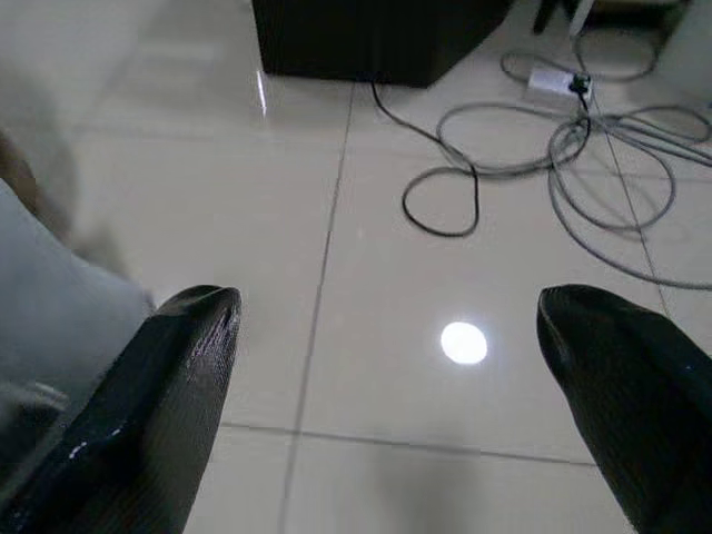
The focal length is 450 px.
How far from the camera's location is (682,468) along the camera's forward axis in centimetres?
6.3

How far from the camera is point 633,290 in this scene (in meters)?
0.730

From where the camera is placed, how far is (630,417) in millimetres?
72

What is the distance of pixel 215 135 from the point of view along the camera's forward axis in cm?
91.8

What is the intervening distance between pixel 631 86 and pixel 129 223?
1.091 m

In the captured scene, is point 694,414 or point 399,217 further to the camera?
point 399,217

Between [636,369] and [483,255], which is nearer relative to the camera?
[636,369]

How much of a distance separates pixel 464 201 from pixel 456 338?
27.2 centimetres

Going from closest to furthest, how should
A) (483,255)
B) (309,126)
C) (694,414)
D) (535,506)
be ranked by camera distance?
(694,414)
(535,506)
(483,255)
(309,126)

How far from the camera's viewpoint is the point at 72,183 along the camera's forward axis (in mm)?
854

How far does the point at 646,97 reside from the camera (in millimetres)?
989

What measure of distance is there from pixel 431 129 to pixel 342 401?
22.89 inches

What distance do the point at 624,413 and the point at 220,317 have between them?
72 millimetres

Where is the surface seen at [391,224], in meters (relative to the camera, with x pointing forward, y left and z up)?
(0.806, -0.063, 0.067)

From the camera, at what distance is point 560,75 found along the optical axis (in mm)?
980

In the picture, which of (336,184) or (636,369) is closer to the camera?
(636,369)

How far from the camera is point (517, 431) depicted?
2.005 ft

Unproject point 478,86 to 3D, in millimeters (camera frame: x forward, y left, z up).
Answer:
(1011, -276, 394)

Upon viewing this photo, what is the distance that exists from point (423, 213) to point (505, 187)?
0.559ft

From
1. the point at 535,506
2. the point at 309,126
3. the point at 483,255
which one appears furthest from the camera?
the point at 309,126

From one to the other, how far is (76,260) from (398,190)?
1.737 ft

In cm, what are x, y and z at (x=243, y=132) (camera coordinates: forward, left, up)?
(92.1, 22.9, 26.3)

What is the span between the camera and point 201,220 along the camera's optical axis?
81.1cm
